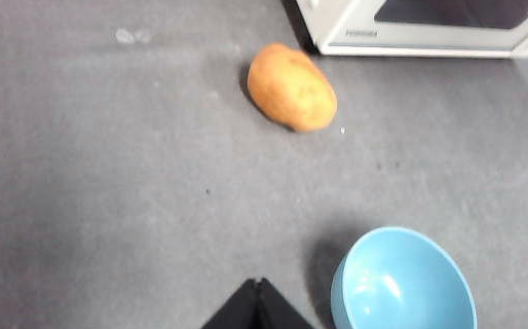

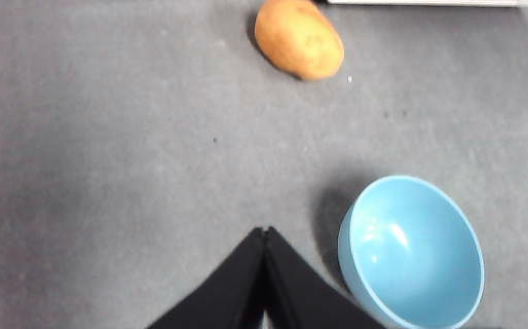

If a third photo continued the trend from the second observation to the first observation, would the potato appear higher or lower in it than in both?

Lower

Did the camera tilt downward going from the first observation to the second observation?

Yes

